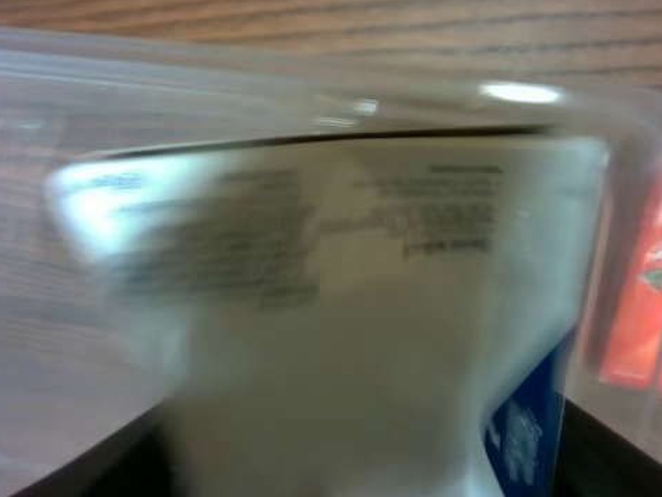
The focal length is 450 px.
You point straight at the container at pixel (x=37, y=99) after moving 14.4 cm to the left and 4.7 cm up.
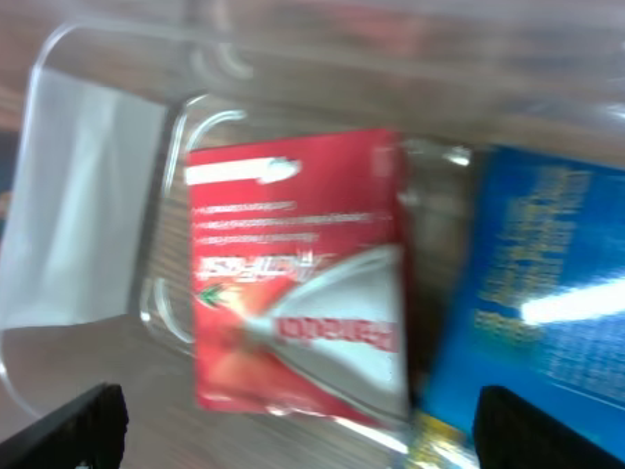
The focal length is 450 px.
You point straight at the container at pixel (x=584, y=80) after moving 9.1 cm to the right and 6.0 cm up.
